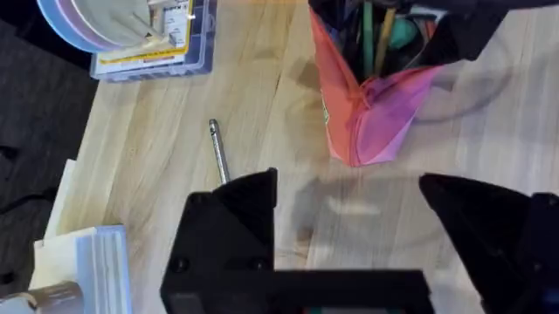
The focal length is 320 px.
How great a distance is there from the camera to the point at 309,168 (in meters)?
0.40

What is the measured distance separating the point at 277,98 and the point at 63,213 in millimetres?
396

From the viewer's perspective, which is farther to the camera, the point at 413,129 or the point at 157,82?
the point at 157,82

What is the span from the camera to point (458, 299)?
1.085ft

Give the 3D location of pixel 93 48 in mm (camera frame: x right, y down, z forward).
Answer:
(-244, -149, 422)

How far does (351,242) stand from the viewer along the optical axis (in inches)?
14.63

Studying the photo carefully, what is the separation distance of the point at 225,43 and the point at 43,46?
3.700ft

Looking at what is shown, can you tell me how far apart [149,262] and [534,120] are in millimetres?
503

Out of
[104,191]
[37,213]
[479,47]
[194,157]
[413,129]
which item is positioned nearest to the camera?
[479,47]

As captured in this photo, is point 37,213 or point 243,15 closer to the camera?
point 243,15

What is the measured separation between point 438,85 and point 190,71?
0.33m

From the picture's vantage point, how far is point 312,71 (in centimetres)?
42.2

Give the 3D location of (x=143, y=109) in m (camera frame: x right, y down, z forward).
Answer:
(-0.209, -0.080, 0.499)

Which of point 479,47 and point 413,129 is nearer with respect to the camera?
point 479,47

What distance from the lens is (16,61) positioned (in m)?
2.01

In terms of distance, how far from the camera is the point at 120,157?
0.50 meters

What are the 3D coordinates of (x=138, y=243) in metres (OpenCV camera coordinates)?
(-0.201, 0.121, 0.462)

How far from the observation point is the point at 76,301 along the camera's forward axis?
0.41m

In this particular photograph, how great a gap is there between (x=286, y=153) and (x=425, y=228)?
18.4cm

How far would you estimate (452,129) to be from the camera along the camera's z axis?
36.0 cm

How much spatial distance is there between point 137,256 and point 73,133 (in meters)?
1.63

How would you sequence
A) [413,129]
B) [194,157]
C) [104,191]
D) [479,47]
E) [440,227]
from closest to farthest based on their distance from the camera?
[479,47] < [440,227] < [413,129] < [194,157] < [104,191]

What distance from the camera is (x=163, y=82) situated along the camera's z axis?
1.624ft
